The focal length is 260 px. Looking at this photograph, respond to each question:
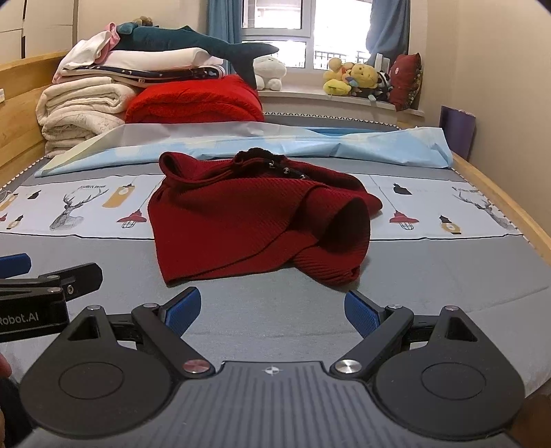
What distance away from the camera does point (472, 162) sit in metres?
1.087

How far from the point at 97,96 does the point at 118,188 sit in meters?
0.606

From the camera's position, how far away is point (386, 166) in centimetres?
78.5

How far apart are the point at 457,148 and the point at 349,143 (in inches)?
30.94

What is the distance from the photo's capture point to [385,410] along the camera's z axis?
0.041m

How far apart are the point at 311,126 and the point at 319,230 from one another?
35.57 inches

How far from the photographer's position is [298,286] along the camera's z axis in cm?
37.3

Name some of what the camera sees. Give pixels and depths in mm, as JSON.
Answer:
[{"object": "red garment", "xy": [248, 217], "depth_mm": 452}, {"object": "bed", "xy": [448, 276], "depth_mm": 383}, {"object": "pale blue sheet", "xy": [344, 145], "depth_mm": 812}]

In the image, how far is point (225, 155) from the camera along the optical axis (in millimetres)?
803

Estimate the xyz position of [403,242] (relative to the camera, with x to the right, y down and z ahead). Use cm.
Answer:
(25.4, 2.1, 46.1)

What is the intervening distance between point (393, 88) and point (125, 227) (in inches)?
61.65

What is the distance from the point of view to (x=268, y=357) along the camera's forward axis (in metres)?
0.281

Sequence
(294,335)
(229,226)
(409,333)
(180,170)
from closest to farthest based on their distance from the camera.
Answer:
1. (409,333)
2. (294,335)
3. (229,226)
4. (180,170)

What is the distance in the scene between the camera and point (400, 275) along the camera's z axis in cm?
38.9

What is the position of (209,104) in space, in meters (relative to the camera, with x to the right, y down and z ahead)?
(-0.234, -0.468, 0.842)

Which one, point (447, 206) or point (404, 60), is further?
point (404, 60)

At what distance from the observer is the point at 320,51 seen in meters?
1.822

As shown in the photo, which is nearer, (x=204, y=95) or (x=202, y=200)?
(x=202, y=200)
